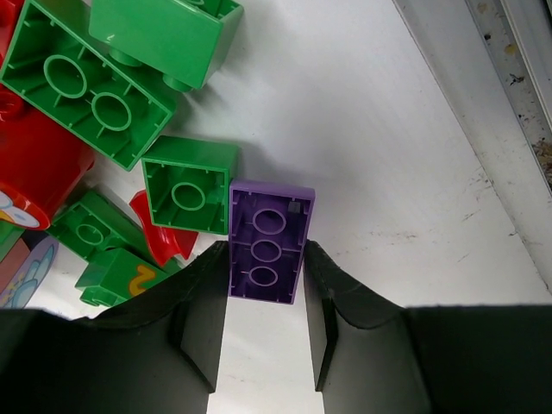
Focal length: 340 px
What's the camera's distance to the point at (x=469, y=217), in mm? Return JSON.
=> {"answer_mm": 148}
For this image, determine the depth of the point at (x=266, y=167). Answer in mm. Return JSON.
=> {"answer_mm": 141}
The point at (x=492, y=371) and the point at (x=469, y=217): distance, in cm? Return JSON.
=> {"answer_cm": 13.6}
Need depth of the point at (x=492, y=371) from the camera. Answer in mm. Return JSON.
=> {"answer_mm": 30}
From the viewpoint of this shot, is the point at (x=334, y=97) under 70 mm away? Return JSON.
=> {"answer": false}
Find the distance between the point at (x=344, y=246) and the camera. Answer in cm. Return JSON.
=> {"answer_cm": 16.4}
